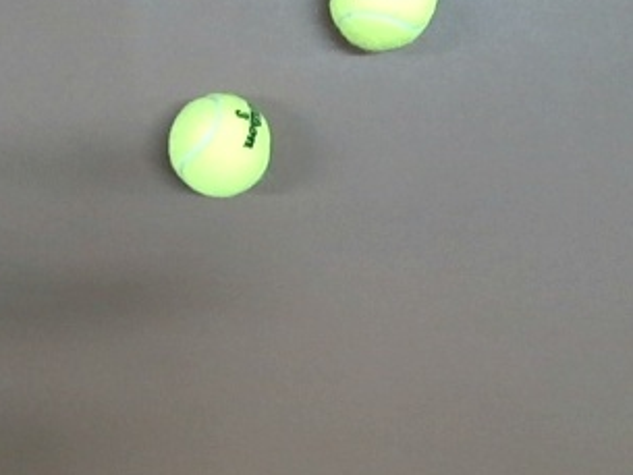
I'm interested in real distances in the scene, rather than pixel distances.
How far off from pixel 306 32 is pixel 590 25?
0.635 feet

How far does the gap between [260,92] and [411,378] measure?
241 mm

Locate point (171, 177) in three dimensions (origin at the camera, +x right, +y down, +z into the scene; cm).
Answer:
(-10.4, -4.3, 56.7)

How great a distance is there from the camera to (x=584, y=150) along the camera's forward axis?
0.58 meters

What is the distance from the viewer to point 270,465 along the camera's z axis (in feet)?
2.04

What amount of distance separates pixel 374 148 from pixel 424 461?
245 millimetres

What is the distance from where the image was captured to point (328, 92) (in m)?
0.56

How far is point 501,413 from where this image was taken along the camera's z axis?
625 mm

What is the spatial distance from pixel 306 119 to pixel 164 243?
13.5 centimetres

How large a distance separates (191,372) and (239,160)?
183 mm

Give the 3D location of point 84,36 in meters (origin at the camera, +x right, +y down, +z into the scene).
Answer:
(-0.161, -0.140, 0.540)

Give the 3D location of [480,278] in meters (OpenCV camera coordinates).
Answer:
(0.117, 0.030, 0.600)

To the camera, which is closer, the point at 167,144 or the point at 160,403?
the point at 167,144

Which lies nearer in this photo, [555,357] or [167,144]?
[167,144]

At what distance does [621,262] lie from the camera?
0.60m

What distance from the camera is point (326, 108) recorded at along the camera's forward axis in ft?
1.85

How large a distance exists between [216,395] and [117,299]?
0.344 feet

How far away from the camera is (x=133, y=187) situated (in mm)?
566

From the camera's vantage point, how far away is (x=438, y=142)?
57.6 centimetres

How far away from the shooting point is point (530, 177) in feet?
1.92
